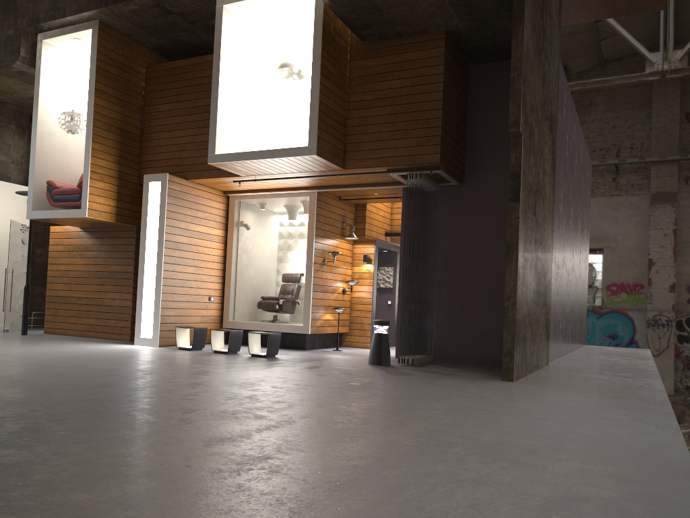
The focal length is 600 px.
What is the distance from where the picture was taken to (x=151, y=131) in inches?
452

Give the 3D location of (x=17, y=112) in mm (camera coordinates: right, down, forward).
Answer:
(-7612, -4104, 13886)

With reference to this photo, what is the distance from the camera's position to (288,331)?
11366 millimetres

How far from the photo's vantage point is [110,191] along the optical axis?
10.9m

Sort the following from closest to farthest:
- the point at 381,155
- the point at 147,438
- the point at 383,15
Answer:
the point at 147,438 < the point at 383,15 < the point at 381,155

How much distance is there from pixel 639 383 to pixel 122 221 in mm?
9131

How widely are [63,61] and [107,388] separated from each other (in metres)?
8.71

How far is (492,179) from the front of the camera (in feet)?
32.6

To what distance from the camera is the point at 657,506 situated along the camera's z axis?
280 cm

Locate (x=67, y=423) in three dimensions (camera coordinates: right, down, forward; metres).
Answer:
(-1.86, 0.90, 4.00)

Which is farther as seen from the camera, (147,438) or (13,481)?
(147,438)

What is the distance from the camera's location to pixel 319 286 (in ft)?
37.6

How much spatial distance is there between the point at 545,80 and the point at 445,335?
4.38m

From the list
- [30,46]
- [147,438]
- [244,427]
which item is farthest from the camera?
[30,46]

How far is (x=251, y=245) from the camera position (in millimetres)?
12625

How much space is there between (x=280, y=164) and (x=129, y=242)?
13.0ft

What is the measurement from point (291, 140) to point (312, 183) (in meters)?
0.92

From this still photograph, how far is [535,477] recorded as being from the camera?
3213 millimetres

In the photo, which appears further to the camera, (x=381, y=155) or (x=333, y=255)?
(x=333, y=255)

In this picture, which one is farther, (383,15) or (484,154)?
(484,154)

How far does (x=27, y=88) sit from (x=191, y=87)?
3999mm

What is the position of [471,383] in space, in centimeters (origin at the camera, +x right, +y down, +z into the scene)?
(155, 116, 732)

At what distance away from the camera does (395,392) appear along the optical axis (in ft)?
20.5
